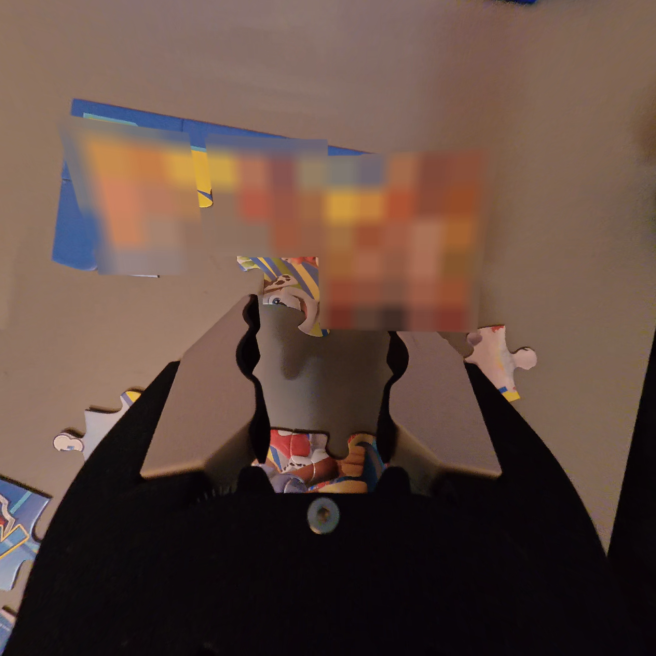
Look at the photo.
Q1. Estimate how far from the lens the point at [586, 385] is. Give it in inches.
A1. 6.5

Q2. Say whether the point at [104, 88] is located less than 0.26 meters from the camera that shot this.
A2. yes

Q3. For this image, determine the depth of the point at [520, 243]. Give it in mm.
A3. 160

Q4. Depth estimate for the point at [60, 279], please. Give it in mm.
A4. 152

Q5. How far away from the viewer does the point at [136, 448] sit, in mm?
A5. 65

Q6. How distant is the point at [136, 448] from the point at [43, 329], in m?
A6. 0.145

